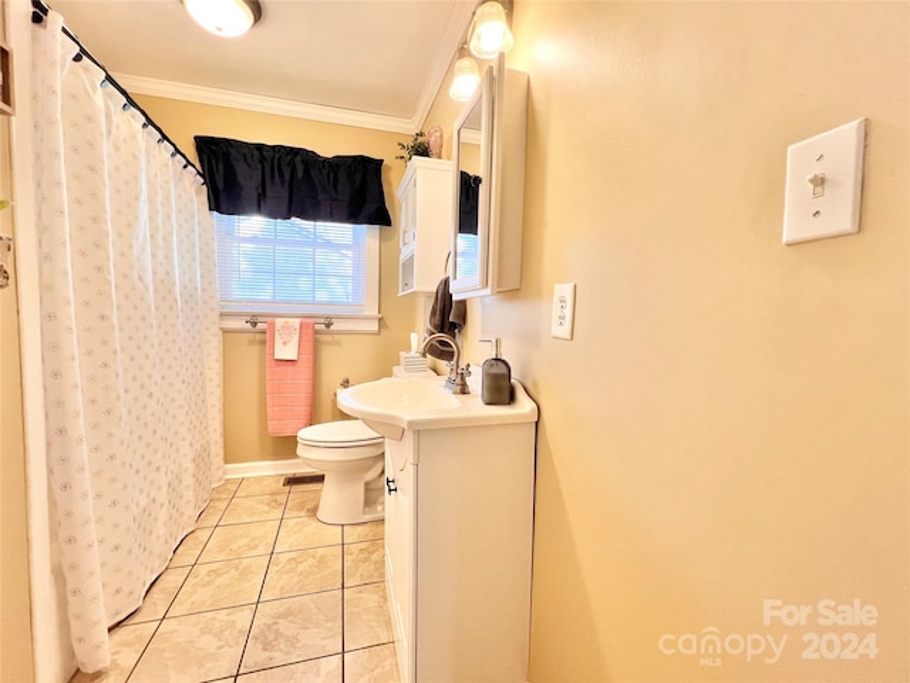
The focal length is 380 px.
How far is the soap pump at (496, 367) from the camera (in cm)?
110.0
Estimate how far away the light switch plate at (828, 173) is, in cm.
42.8
